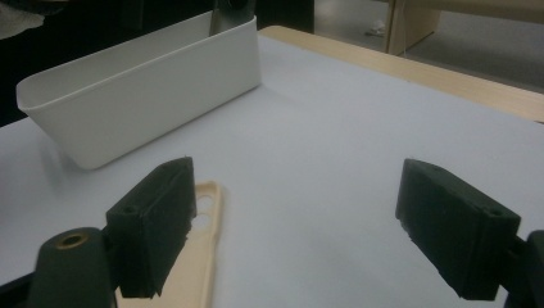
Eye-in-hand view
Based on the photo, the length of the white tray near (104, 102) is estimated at twenty-six centimetres.
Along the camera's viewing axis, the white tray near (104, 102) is twenty-nine centimetres out.
